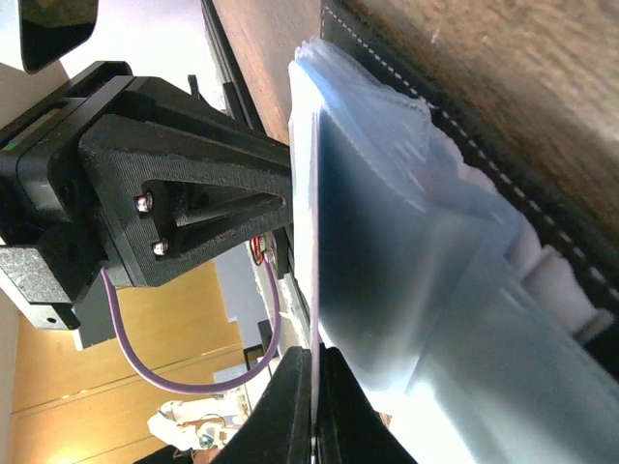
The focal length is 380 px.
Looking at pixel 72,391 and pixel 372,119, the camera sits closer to pixel 372,119.
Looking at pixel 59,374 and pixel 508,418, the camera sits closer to pixel 508,418.
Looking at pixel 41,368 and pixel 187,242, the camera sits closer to pixel 187,242.
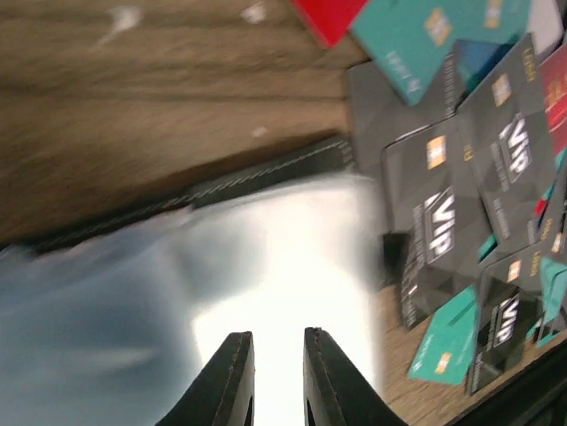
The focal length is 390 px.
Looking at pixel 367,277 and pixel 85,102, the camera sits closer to pixel 85,102.
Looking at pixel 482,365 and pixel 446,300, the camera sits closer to pixel 446,300.
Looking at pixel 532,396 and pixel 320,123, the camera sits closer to pixel 320,123.
